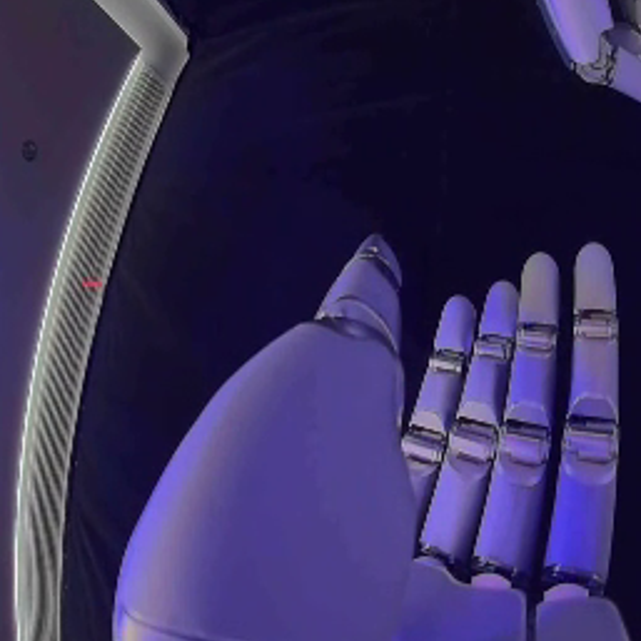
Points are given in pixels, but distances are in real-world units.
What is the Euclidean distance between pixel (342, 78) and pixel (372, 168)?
0.310 metres.

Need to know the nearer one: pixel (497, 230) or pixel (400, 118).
Pixel (497, 230).

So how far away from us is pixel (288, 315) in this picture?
0.726 metres.

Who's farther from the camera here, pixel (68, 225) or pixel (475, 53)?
Pixel (68, 225).

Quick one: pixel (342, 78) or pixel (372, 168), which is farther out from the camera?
Pixel (342, 78).

